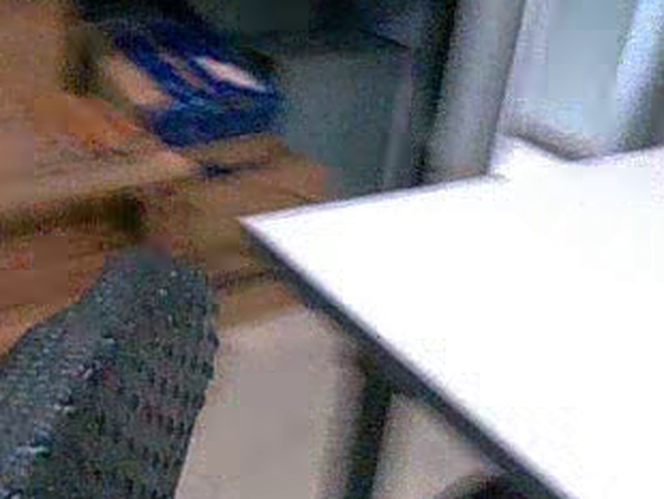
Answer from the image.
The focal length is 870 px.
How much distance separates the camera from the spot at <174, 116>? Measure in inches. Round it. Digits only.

50

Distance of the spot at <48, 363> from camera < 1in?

No.

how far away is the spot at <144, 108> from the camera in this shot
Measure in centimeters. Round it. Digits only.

124

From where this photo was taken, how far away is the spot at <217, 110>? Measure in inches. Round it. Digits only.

51

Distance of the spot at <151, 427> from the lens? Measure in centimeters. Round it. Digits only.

9

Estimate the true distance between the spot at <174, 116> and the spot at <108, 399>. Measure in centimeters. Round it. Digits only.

122

